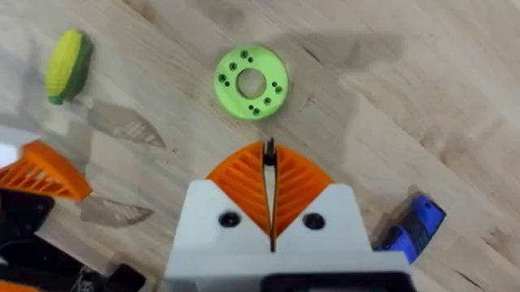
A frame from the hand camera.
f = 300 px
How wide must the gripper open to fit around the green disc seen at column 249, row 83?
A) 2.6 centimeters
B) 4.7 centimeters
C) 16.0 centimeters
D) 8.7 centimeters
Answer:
D) 8.7 centimeters
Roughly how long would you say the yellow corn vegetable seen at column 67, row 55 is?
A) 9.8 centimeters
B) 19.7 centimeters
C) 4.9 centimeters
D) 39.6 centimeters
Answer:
A) 9.8 centimeters
